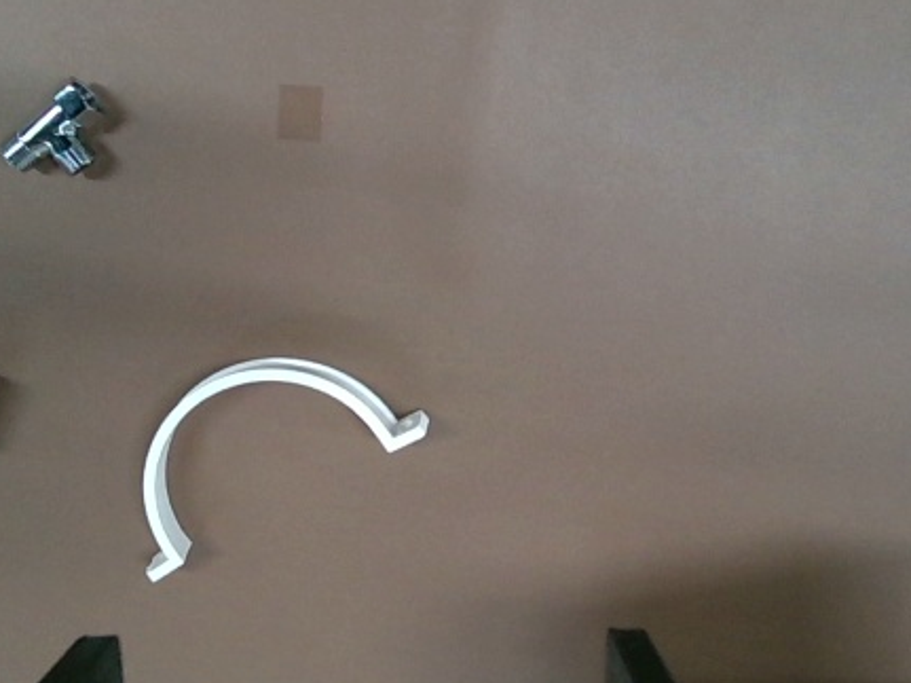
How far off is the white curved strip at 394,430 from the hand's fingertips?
Close to 13.0 in.
